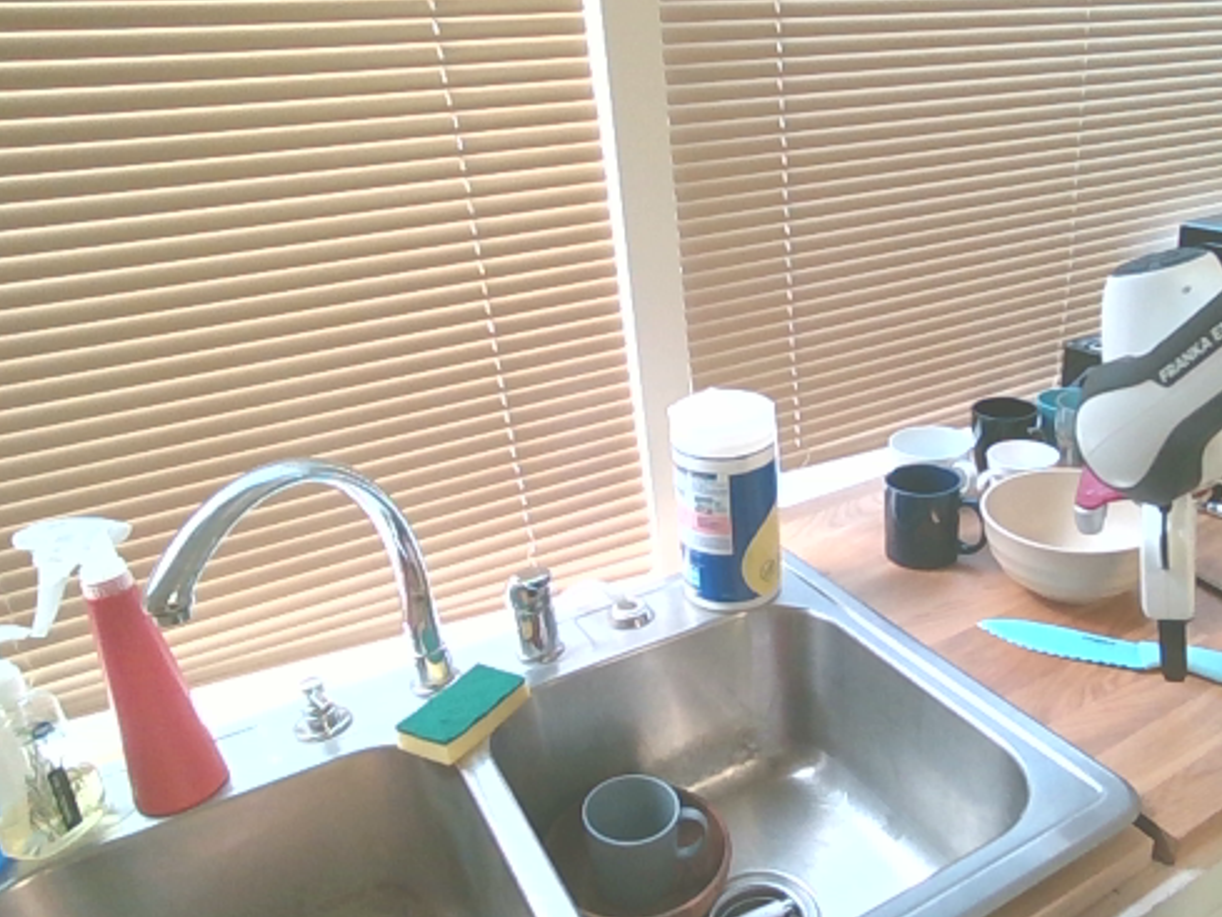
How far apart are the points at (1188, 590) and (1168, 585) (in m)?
0.014
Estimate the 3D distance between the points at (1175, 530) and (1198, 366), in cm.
19.7
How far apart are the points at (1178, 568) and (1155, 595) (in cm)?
2.8
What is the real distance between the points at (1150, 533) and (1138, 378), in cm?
17.0
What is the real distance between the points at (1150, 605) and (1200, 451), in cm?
18.0
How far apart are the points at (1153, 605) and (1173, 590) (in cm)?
1.9
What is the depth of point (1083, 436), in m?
0.651
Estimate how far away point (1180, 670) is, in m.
0.812
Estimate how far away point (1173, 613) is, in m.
0.734
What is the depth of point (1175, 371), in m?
0.575
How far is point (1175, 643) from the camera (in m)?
0.796
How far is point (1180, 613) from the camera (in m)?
0.732
